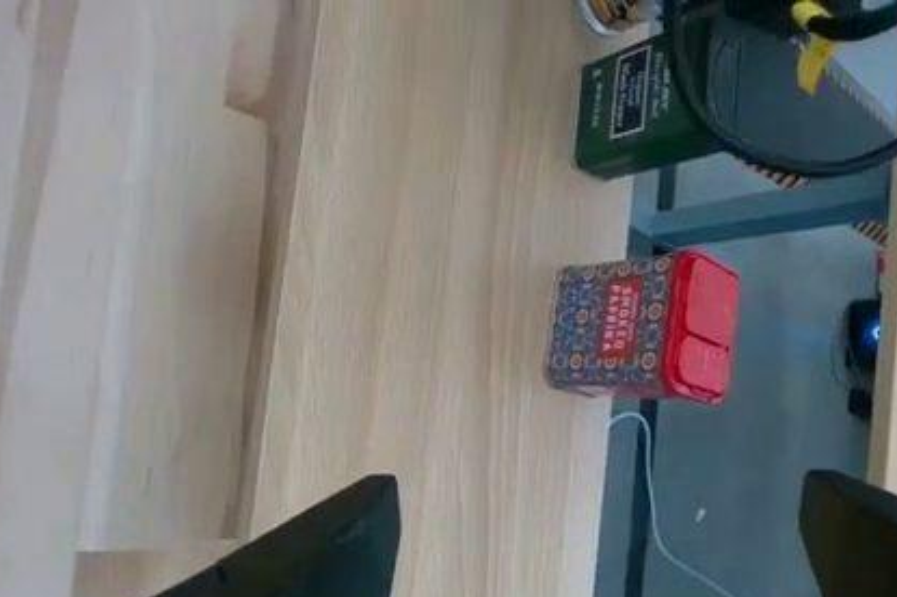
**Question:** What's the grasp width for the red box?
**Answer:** 6.3 centimeters

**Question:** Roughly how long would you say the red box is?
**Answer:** 9.1 centimeters

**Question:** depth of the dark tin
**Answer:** 35.0 centimeters

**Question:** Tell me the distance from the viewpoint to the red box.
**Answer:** 31.8 centimeters

